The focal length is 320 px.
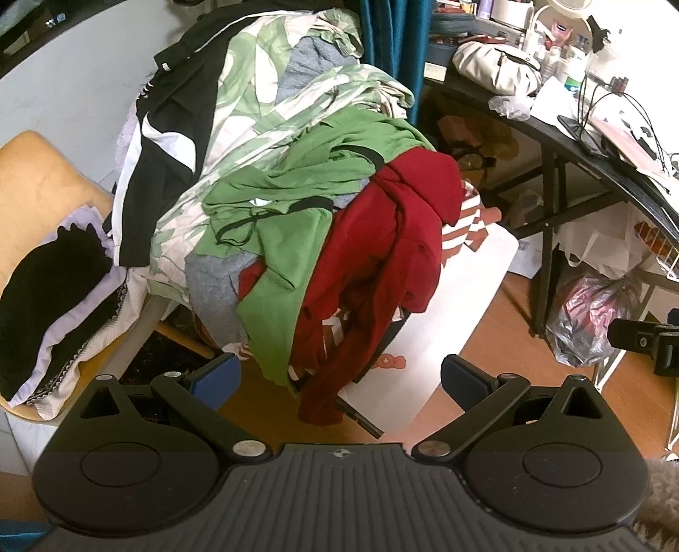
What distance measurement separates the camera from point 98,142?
50.18 inches

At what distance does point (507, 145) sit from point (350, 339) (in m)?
0.98

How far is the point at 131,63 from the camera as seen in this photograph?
1142 millimetres

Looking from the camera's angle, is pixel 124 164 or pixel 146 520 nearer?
pixel 146 520

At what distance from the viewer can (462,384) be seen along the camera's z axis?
112 millimetres

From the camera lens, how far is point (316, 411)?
0.47 meters

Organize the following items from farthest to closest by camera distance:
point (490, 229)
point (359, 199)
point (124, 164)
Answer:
1. point (490, 229)
2. point (124, 164)
3. point (359, 199)

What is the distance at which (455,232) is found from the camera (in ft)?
1.78

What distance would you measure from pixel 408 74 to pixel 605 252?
82.4 cm

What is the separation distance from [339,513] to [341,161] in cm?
41.1

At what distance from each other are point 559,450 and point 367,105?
596mm

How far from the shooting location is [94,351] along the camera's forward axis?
500mm

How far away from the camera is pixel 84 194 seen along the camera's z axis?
0.55 metres

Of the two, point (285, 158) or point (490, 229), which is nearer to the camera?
point (285, 158)

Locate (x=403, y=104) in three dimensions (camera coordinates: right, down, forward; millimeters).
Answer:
(138, -378, 577)

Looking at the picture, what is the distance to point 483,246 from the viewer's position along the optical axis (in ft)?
1.99

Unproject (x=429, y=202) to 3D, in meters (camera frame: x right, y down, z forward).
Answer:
(0.136, -0.122, 0.447)

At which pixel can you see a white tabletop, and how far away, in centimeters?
[459,305], 53.4 centimeters
